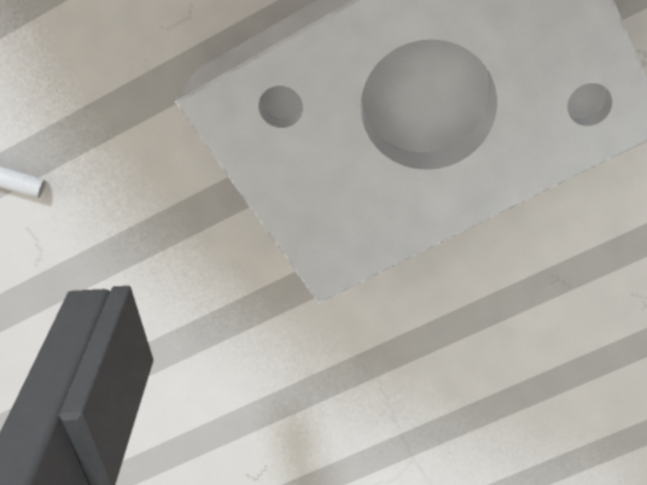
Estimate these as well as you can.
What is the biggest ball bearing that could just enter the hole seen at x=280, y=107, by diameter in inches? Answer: 0.3
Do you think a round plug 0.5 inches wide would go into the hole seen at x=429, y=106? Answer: yes
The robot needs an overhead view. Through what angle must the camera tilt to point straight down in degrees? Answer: 29
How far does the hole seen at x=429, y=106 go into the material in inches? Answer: 0.3
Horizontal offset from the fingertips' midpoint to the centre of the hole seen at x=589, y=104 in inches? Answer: 1.4
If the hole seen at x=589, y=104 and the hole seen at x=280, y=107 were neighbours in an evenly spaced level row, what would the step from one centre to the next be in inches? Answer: 2.0
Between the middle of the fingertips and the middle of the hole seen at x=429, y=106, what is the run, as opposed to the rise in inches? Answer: 0.6
